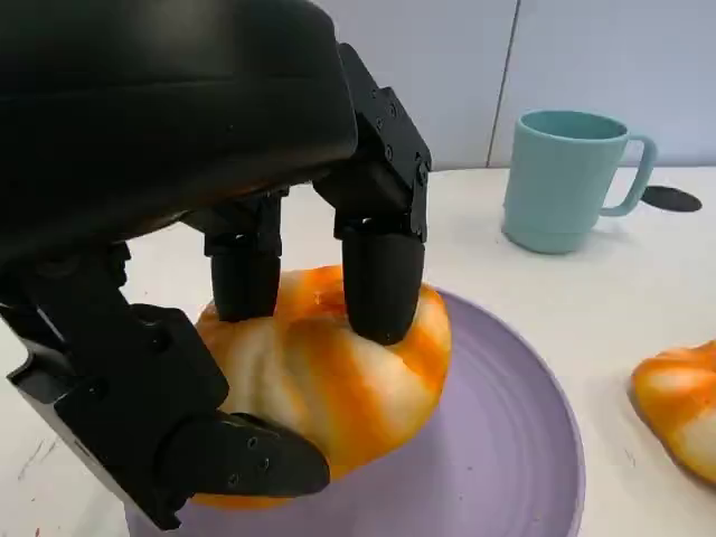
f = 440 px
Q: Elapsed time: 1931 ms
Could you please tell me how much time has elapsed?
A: The elapsed time is 1931 ms.
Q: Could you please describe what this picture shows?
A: A black gripper holds a soft-looking orange and cream item over a purple plate on a white surface, with a teal mug behind and a similar orange and cream item to the right.
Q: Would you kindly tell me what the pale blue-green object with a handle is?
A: It is a mug.
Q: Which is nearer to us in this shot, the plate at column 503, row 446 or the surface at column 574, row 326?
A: the plate at column 503, row 446
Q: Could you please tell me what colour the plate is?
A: The plate is light purple.
